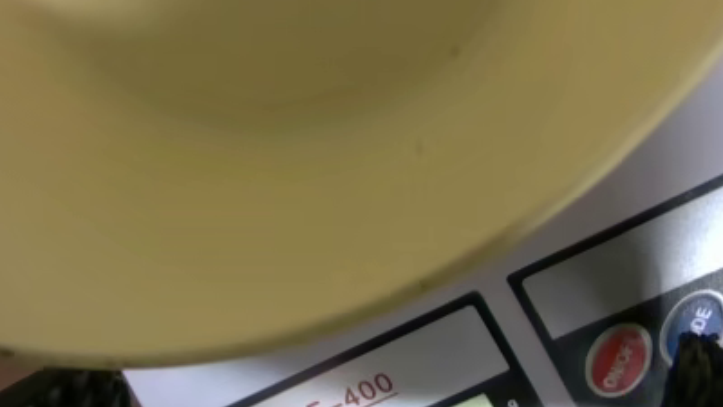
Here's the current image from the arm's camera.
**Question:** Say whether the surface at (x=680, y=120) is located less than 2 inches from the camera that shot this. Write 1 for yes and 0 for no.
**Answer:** 0

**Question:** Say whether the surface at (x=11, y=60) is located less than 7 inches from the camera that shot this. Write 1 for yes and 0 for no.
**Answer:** 1

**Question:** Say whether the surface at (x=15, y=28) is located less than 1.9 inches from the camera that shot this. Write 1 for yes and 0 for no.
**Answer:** 0

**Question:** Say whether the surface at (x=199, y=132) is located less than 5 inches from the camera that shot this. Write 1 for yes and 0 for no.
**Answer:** 1

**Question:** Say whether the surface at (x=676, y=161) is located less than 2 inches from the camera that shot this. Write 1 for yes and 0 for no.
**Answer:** 0

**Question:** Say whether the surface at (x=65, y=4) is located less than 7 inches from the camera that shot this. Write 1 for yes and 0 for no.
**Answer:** 1

